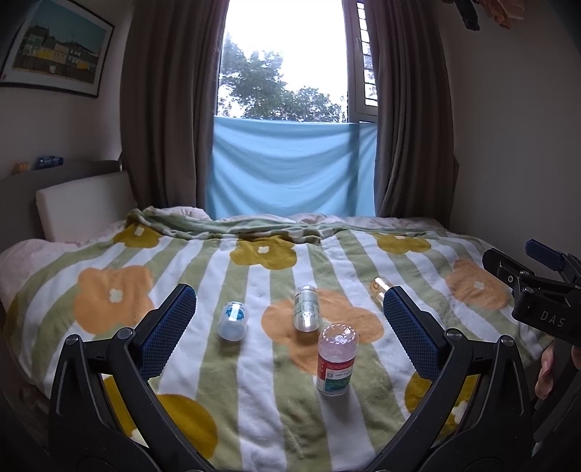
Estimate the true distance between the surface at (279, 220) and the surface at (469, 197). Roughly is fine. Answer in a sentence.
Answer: distance from the surface at (279, 220) to the surface at (469, 197) is roughly 1.17 m
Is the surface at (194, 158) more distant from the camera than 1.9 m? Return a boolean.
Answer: false
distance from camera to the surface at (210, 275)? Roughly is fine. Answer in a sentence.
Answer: Measured from the camera, the surface at (210, 275) is 0.64 m away.
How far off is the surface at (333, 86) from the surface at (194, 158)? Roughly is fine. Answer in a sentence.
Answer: The straight-line distance between the surface at (194, 158) and the surface at (333, 86) is 1.00 m.
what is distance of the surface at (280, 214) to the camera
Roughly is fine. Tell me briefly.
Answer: The camera depth at the surface at (280, 214) is 1.39 m.
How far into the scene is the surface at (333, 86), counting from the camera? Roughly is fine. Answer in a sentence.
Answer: The range from the camera to the surface at (333, 86) is 1.27 m.
